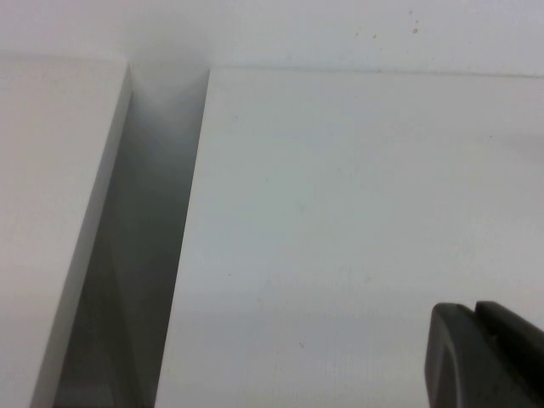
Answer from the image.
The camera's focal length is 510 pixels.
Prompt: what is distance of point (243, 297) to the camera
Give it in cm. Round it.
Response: 32cm

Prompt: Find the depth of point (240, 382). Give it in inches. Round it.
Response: 11in

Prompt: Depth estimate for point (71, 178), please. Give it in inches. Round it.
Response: 16in

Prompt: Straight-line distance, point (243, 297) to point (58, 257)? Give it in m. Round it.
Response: 0.13m

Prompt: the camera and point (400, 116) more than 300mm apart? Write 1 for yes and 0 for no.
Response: 1

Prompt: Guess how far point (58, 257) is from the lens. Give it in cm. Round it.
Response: 34cm

